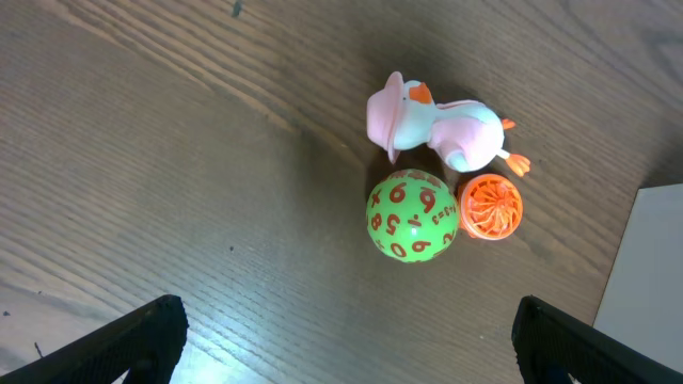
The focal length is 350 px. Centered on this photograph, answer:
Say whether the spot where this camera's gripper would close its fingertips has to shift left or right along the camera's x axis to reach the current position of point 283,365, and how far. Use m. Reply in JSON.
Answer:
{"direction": "left", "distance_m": 0.045}

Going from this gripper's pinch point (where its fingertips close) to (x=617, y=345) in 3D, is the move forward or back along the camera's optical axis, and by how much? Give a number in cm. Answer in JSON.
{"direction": "back", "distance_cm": 2.9}

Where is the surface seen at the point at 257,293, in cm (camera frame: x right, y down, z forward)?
(-6.6, 7.8, 26.4)

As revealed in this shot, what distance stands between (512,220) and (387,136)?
119 mm

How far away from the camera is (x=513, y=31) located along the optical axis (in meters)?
0.32

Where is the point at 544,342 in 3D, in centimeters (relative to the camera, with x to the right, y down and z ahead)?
(4.8, 3.6, 8.2)

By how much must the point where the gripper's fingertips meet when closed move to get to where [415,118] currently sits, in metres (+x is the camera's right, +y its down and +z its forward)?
(0.053, -0.086, 0.154)

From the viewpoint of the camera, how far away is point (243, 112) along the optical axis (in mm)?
278

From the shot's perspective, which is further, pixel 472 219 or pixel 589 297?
pixel 589 297

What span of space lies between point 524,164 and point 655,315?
140mm

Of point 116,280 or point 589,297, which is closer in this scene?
point 116,280

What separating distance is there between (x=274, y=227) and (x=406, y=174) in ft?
0.36

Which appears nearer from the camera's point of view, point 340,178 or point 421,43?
point 340,178

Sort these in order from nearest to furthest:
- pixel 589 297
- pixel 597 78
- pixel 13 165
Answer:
pixel 13 165 → pixel 589 297 → pixel 597 78

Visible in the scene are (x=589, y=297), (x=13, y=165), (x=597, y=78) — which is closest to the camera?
(x=13, y=165)

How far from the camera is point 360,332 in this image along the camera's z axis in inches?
10.68

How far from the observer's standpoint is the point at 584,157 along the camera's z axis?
31.6 centimetres

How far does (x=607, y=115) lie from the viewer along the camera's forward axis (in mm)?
325

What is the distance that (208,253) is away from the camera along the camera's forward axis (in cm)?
26.3

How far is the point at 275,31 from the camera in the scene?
11.41 inches

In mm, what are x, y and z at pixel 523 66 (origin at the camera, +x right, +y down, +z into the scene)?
(166, -116, 318)

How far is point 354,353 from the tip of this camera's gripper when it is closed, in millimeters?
196

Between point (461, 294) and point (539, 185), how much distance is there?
12.1 centimetres

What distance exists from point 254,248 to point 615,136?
0.34 metres

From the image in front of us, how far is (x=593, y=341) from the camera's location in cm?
6.8

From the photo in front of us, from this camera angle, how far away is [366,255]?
10.97 inches
